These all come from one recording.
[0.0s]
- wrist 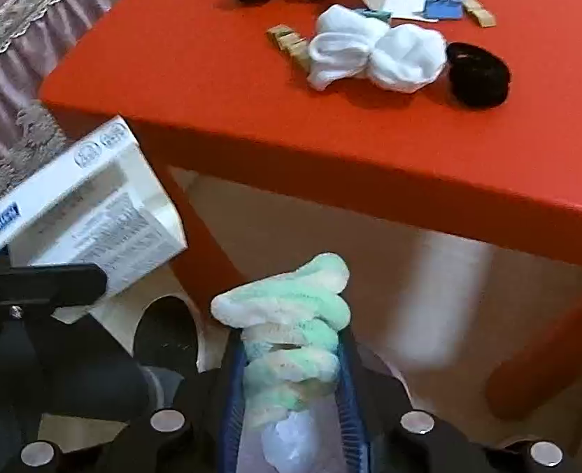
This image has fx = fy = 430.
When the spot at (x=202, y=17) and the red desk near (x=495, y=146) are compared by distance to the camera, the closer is the red desk near (x=495, y=146).
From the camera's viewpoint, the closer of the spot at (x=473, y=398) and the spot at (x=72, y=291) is the spot at (x=72, y=291).
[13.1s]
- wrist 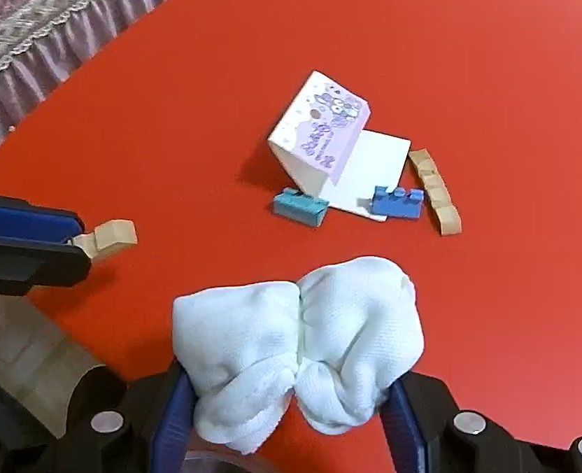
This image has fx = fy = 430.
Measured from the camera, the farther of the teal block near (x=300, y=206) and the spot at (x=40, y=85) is the spot at (x=40, y=85).
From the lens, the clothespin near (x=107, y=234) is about 6.0 inches away.
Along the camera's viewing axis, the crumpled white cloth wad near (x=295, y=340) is 4.0 inches out.
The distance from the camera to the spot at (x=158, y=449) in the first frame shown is 2.7 inches.
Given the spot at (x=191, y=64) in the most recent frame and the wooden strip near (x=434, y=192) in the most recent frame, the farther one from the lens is the spot at (x=191, y=64) in the most recent frame.
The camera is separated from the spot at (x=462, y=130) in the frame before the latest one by 7.8 inches.
